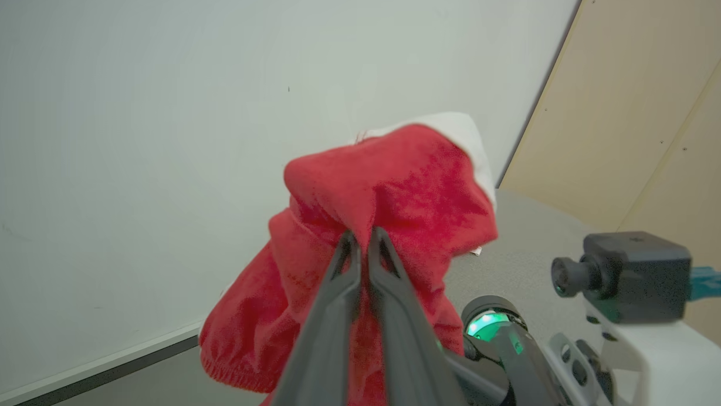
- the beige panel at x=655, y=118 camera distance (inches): 38.4
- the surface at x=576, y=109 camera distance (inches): 43.0
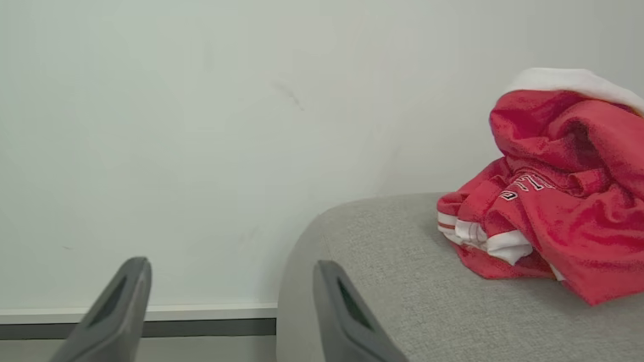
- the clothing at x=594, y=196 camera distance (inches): 12.4
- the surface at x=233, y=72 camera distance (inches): 22.0
